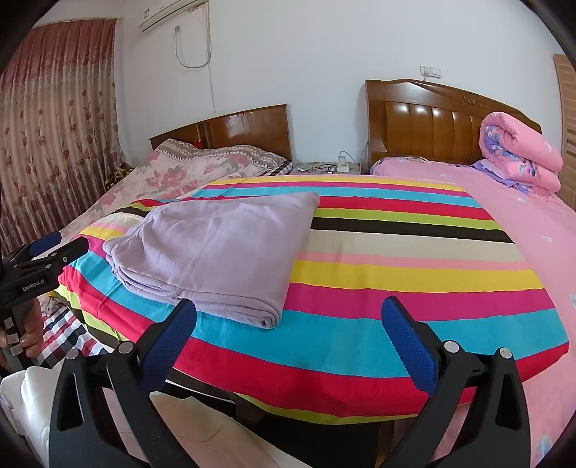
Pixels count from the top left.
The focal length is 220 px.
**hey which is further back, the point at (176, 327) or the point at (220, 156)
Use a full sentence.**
From the camera's viewpoint, the farther of the point at (176, 327) and the point at (220, 156) is the point at (220, 156).

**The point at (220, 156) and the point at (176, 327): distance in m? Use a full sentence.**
Between the point at (220, 156) and the point at (176, 327), the distance is 1.66 metres.

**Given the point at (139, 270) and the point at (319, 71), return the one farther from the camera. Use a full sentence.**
Between the point at (319, 71) and the point at (139, 270), the one that lies farther from the camera is the point at (319, 71).

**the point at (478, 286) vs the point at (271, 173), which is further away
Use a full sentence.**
For the point at (478, 286) versus the point at (271, 173), the deeper object is the point at (271, 173).

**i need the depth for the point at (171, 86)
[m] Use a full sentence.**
From the viewpoint of this photo, the point at (171, 86) is 1.55 metres away.

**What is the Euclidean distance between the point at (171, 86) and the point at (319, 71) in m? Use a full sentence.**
Measured point to point, the point at (171, 86) and the point at (319, 71) are 1.40 metres apart.

